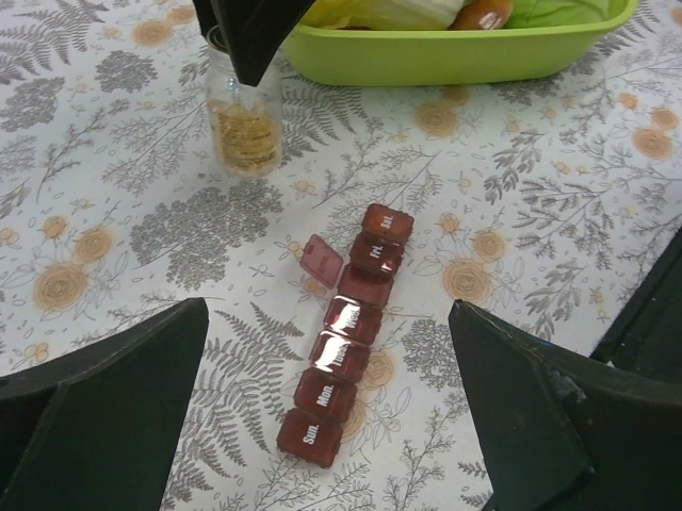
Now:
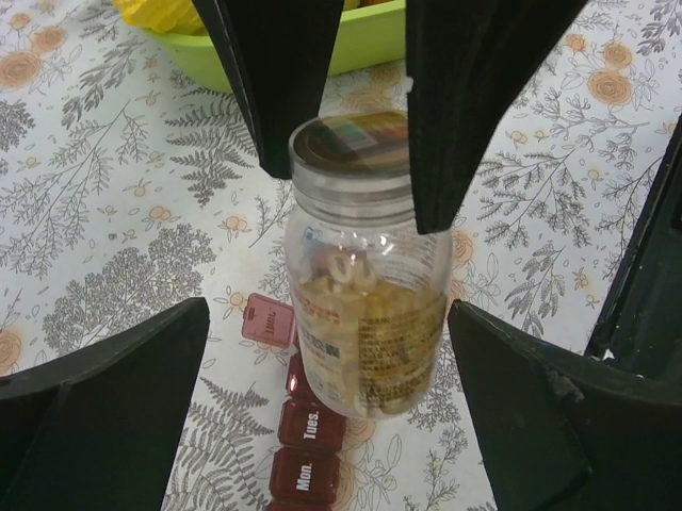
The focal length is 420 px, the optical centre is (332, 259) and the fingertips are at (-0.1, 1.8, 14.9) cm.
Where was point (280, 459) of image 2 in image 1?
[307, 376]
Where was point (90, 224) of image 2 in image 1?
[185, 162]
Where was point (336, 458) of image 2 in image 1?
[354, 388]
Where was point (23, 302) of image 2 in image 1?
[119, 211]
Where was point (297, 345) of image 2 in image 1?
[340, 290]
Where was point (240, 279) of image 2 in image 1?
[299, 231]
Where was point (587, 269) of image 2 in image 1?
[604, 289]
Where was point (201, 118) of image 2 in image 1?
[293, 99]
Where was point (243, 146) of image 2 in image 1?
[323, 127]
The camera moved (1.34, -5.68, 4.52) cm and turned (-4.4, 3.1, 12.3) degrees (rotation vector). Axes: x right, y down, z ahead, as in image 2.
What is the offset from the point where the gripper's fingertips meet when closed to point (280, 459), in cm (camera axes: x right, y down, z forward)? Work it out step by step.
In image 1: (307, 376)
Lens distortion: small
Corrected for the turn = (307, 376) rotated by (4.4, -3.1, -12.3) degrees = (307, 347)
Parallax in y = 347 - 459 = -112 px
Pixels from centre = 347 - 259 = 88 px
Depth = (focal length * move down - pixels from centre * move ahead) / parallax = (420 * (-5.68) - 88 * 4.52) / (-112) = (-2385.6 - 397.76) / (-112) = -2783.36 / (-112) = 24.9 cm
Right of the camera = (x - centre x) * depth / focal length = (280 - 332) * 24.9 / 420 = -3.1 cm
Down from the camera = (y - centre y) * depth / focal length = (459 - 259) * 24.9 / 420 = 11.9 cm
From the fingertips = (right, down, depth) - fingertips = (-3.1, 11.9, 24.9) - (-0.1, 1.8, 14.9) = (-3.0, 10.1, 10.0) cm
Would the fingertips close on that exact spot? no
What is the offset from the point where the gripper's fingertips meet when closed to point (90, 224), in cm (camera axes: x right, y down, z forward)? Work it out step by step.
In image 1: (185, 162)
Lens distortion: small
Corrected for the turn = (185, 162) rotated by (4.4, -3.1, -12.3) degrees = (134, 163)
Parallax in y = 163 - 224 = -61 px
Pixels from centre = 163 - 259 = -96 px
Depth = (focal length * move down - pixels from centre * move ahead) / parallax = (420 * (-5.68) - (-96) * 4.52) / (-61) = (-2385.6 - (-433.92)) / (-61) = -1951.68 / (-61) = 32.0 cm
Right of the camera ≈ -18.7 cm
Down from the camera ≈ -2.7 cm
From the fingertips = (right, down, depth) - fingertips = (-18.7, -2.7, 32.0) - (-0.1, 1.8, 14.9) = (-18.6, -4.5, 17.1) cm
Would the fingertips close on that exact spot? no
